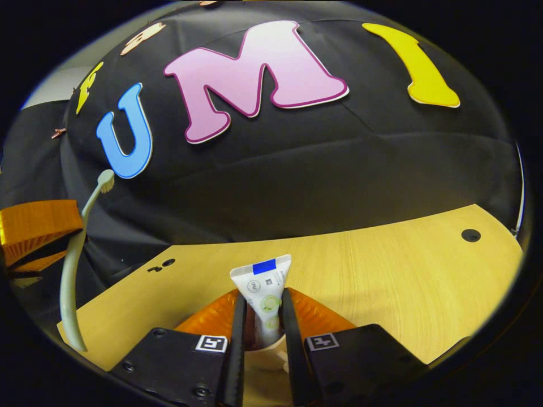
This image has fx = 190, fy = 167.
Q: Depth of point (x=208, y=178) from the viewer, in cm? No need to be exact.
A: About 42 centimetres from the camera.
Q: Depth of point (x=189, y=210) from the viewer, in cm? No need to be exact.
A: About 49 centimetres from the camera.
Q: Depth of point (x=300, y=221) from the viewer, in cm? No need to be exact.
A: About 44 centimetres from the camera.
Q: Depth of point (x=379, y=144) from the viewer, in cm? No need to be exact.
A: About 30 centimetres from the camera.
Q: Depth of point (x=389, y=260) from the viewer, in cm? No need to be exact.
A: About 27 centimetres from the camera.
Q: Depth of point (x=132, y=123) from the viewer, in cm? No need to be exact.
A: About 36 centimetres from the camera.
